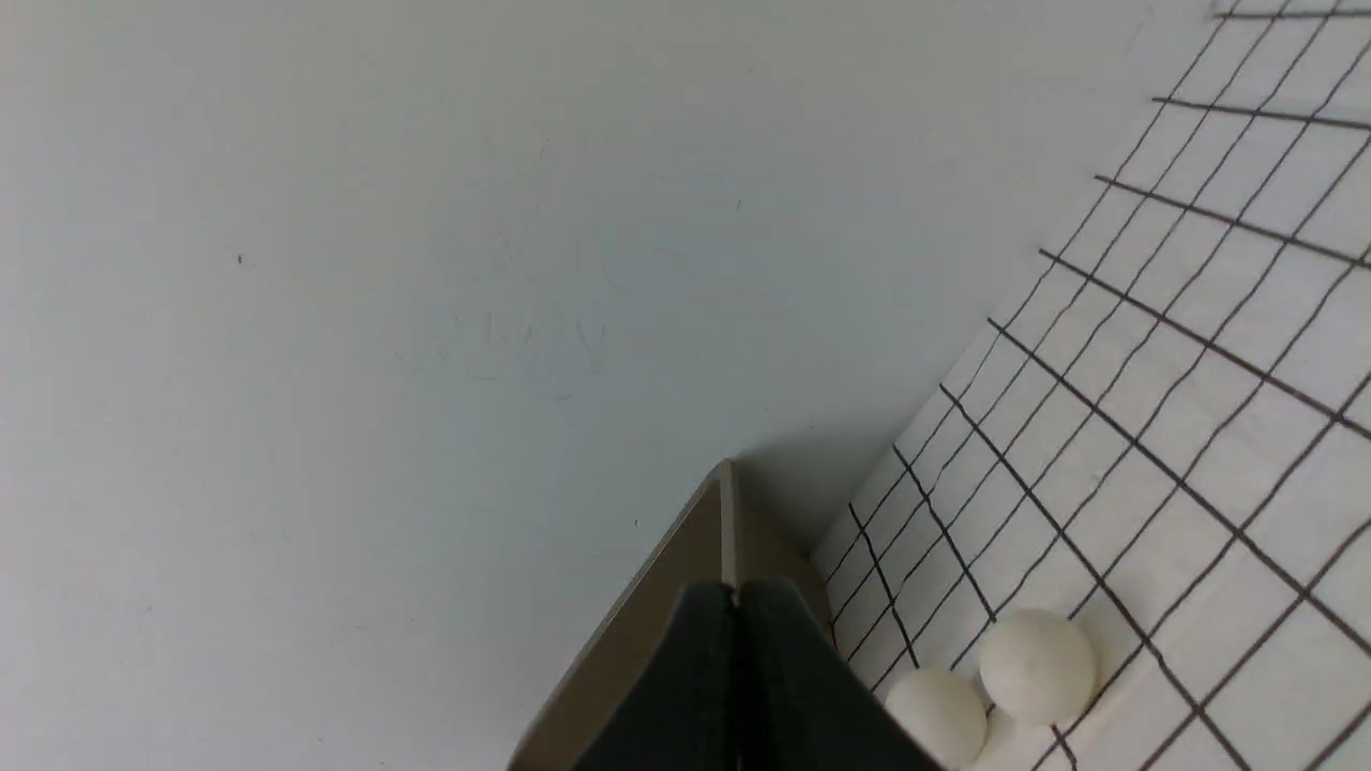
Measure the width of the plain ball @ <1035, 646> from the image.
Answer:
41 millimeters
